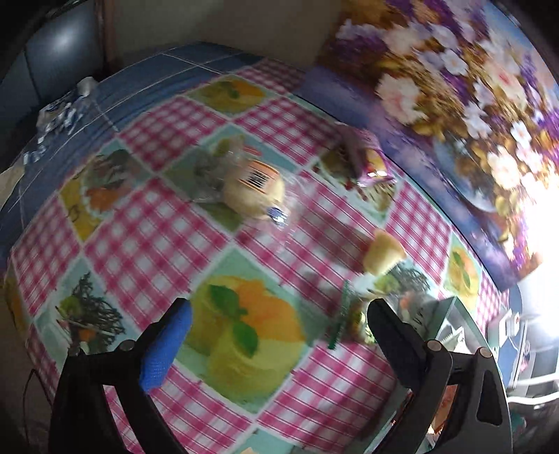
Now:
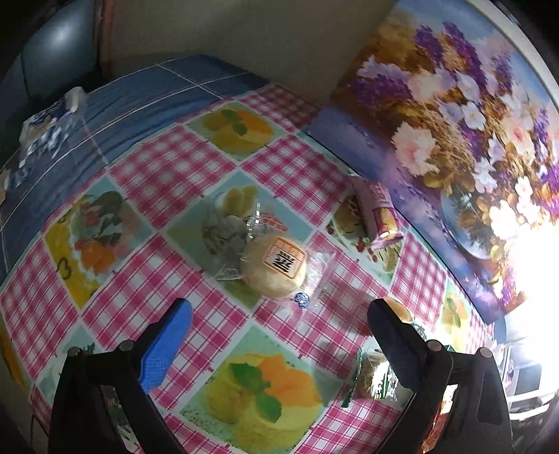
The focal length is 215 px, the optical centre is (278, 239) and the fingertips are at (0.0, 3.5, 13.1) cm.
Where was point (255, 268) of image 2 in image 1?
[231, 186]
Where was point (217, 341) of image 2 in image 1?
[197, 262]
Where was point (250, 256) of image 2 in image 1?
[227, 177]
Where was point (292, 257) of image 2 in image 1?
[266, 176]
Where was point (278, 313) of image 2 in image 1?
[259, 238]
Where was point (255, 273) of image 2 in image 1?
[232, 191]
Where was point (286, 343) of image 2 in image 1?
[266, 268]
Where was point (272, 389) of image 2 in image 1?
[249, 317]
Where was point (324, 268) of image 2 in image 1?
[307, 199]
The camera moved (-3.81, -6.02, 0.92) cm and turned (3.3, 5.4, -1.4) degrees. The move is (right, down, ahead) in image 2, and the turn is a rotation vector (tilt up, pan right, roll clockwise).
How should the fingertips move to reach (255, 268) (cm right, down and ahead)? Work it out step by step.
In image 1: (231, 186)
Lens distortion: small
Without the rotation = (231, 186) rotated by (-3.3, -5.4, 1.4) degrees = (211, 196)
Disparity in y = 196 − 268 = -72 px
Pixels from centre = 196 − 239 = -43 px
Depth = (focal length × move down − pixels from centre × move ahead) / disparity = (215 × (-6.02) − (-43) × 0.92) / (-72) = (-1294.3 − (-39.56)) / (-72) = -1254.74 / (-72) = 17.4 cm
Right of the camera = (x − centre x) × depth / focal length = (255 − 278) × 17.4 / 215 = -1.9 cm
Down from the camera = (y − centre y) × depth / focal length = (268 − 239) × 17.4 / 215 = 2.3 cm
From the fingertips = (right, down, depth) − fingertips = (-1.9, 2.3, 17.4) − (0.0, 3.5, 13.1) = (-1.9, -1.2, 4.3) cm
Between the fingers? no
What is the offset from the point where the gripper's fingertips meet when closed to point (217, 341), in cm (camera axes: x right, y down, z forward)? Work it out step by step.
In image 1: (197, 262)
Lens distortion: too large to triangulate
Depth by eye ≈ 16.8 cm
Right of the camera ≈ -5.4 cm
Down from the camera ≈ 8.9 cm
From the fingertips = (right, down, depth) − fingertips = (-5.4, 8.9, 16.8) − (0.0, 3.5, 13.1) = (-5.4, 5.4, 3.7) cm
Between the fingers? no
